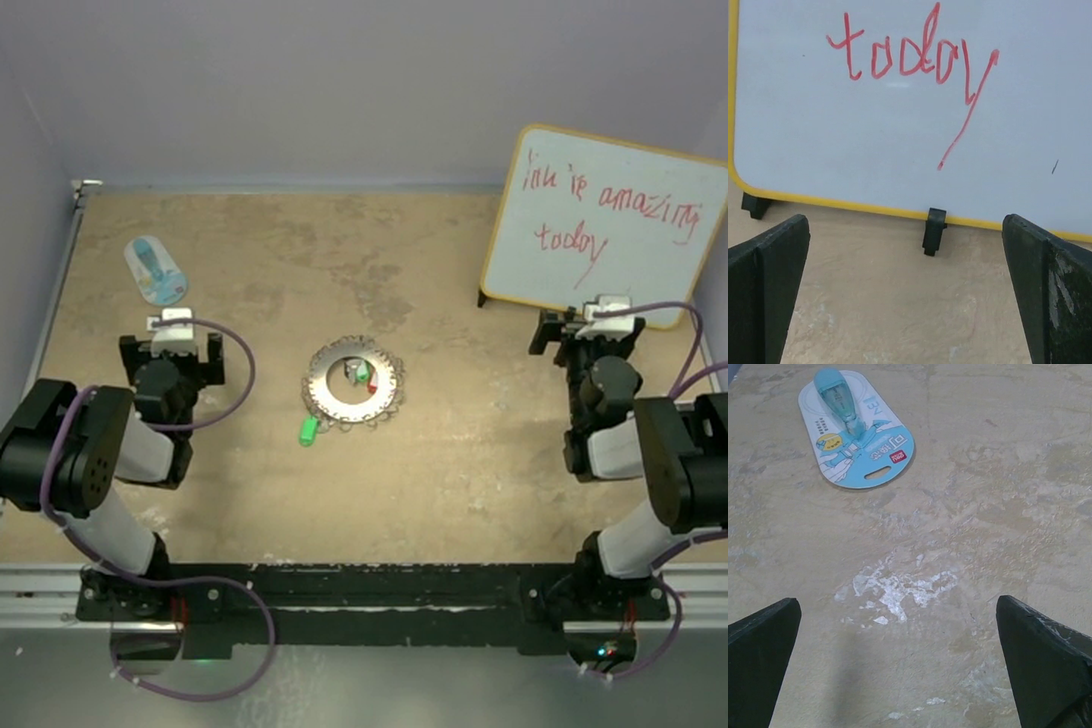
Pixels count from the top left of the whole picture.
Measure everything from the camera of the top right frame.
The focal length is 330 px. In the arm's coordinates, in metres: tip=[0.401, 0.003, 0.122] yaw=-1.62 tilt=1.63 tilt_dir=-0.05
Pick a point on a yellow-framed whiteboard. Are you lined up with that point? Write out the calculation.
Yellow-framed whiteboard: at (961, 113)
Going straight down, the gripper lands at: (905, 315)
Offset right in the image: about 0.040 m
Offset up in the image: about 0.109 m
Image right, in the arm's axes = (cos(yaw), sin(yaw)) = (cos(-1.62), sin(-1.62)) = (-0.049, -0.999)
Image up, in the arm's axes = (-sin(yaw), cos(yaw)) = (0.999, -0.049)
Move = offset right * image right + offset up * image up = 0.040 * (-0.049, -0.999) + 0.109 * (0.999, -0.049) = (0.107, -0.045) m
New position = tip + move = (0.401, 0.003) + (0.107, -0.045) = (0.508, -0.042) m
Length of the move = sqrt(0.107^2 + (-0.045)^2) = 0.116 m
Lined up (within 0.02 m)? 0.116 >= 0.02, so no
